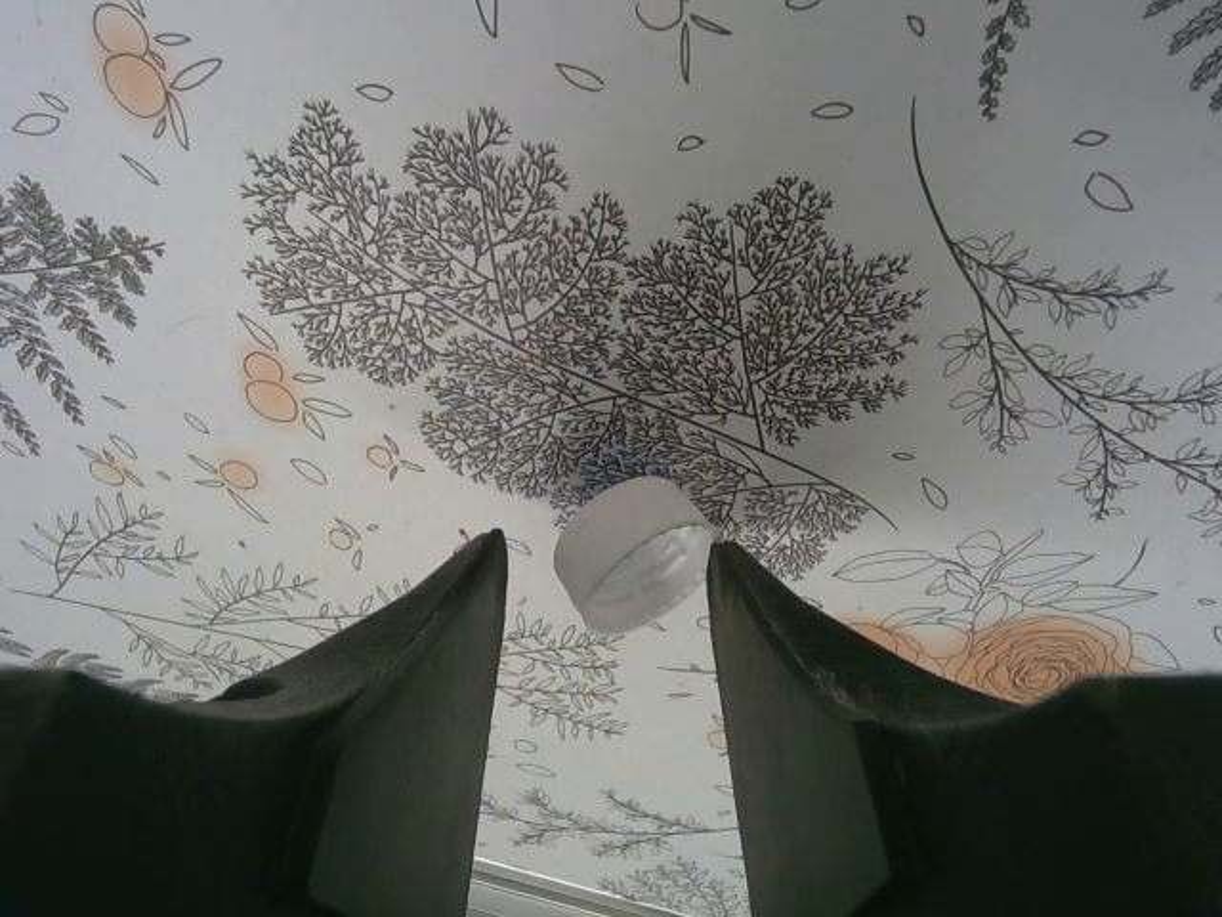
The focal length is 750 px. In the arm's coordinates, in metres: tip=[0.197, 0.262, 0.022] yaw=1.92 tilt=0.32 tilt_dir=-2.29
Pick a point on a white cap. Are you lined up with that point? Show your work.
White cap: at (631, 551)
Where the gripper would land: (605, 552)
Gap right in the image ≈ 0.006 m
Gap up in the image ≈ 0.008 m
Image right, in the arm's axes = (cos(yaw), sin(yaw)) = (cos(1.92), sin(1.92)) = (-0.342, 0.940)
Image up, in the arm's axes = (-sin(yaw), cos(yaw)) = (-0.940, -0.342)
Move = gap right × image right + gap up × image up = 0.006 × (-0.342, 0.940) + 0.008 × (-0.940, -0.342) = (-0.010, 0.003) m
New position = tip + move = (0.197, 0.262) + (-0.010, 0.003) = (0.187, 0.265) m
Length of the move = √((-0.010)² + 0.003²) = 0.010 m
Lined up (within 0.02 m)? 0.010 < 0.02, so yes
